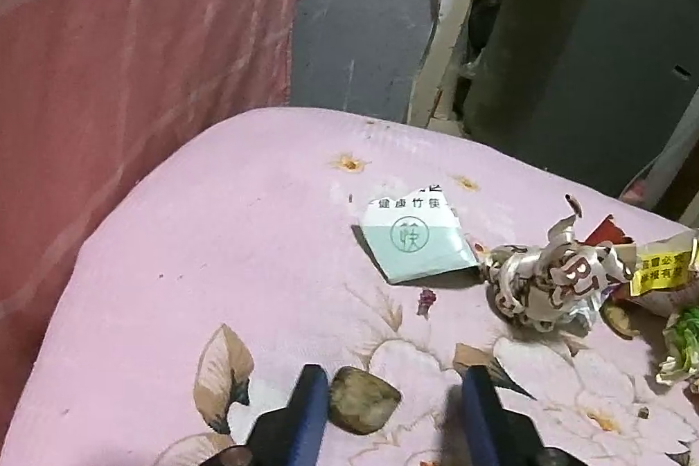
the pale green packet how wide
A) 0.068 metres B) 0.035 metres
B)
Compute the depth of the pale green packet in camera coordinates.
A) 0.044 metres B) 0.084 metres C) 0.160 metres D) 0.023 metres
C)
